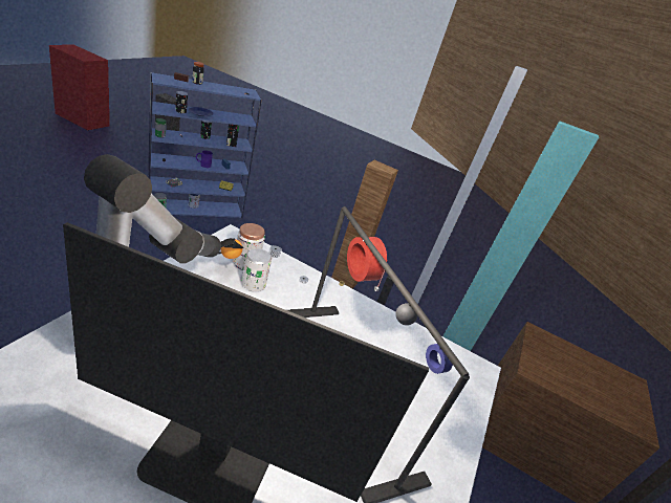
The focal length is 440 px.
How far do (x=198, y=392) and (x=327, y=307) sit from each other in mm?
594

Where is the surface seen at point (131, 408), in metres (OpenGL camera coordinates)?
(-0.421, -0.323, -0.909)

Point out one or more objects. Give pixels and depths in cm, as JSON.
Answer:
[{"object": "can", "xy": [256, 269], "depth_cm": 125.2}, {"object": "monitor", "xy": [231, 377], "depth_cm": 71.6}]

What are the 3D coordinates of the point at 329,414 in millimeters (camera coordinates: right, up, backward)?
(-9, -256, -693)

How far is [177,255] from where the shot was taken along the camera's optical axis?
38.72 inches

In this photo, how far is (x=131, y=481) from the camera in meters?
0.795

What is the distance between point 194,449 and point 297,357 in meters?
0.380

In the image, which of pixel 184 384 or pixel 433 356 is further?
pixel 433 356

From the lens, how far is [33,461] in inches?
30.75

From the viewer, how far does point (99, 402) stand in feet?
2.955

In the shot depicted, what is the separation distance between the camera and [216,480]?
0.824 metres

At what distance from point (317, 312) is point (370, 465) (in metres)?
0.590

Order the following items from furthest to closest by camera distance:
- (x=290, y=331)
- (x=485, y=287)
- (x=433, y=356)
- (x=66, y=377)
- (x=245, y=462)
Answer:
(x=485, y=287), (x=66, y=377), (x=245, y=462), (x=433, y=356), (x=290, y=331)

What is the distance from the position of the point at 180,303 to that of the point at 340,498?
51.4 cm

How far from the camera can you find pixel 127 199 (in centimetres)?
82.0

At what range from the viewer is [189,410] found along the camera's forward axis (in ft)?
2.596

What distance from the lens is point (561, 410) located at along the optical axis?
1.866 m

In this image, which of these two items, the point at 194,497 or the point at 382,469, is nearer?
the point at 194,497
